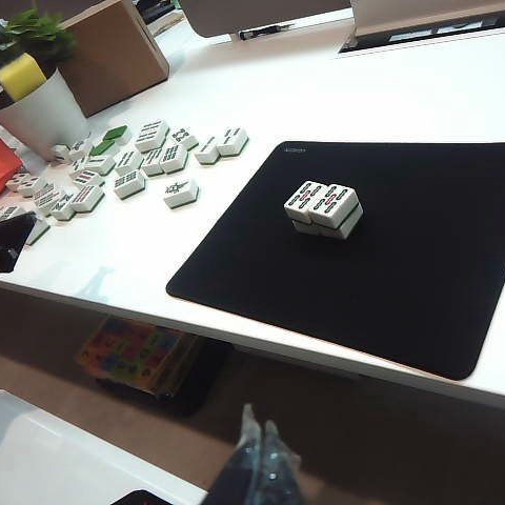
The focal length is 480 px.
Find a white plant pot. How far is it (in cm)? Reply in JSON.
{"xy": [45, 120], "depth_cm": 92.2}
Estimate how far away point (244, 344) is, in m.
0.490
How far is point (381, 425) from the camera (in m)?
1.185
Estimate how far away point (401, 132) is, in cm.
61.9
